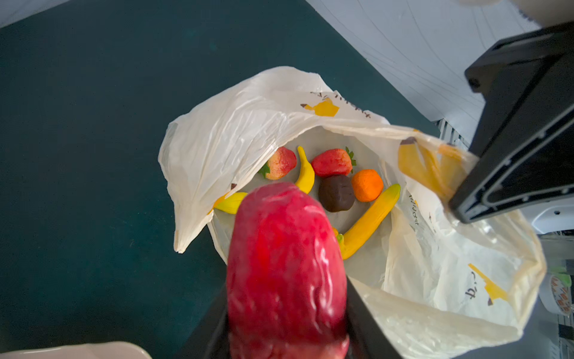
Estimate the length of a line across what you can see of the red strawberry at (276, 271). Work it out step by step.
True size: about 4.2 cm
Edges: (227, 273), (344, 269)
Size in pixels = sqrt((344 - 227)^2 + (273 - 269)^2) = 117 px
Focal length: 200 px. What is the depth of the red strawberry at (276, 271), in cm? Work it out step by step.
Depth = focal length * true size / size in pixels = 200 * 4.2 / 117 = 7.2 cm
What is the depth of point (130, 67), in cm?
31.0
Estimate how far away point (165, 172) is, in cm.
16.1
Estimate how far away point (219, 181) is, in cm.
15.2
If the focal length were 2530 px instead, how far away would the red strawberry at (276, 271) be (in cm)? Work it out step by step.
Depth = focal length * true size / size in pixels = 2530 * 4.2 / 117 = 90.8 cm
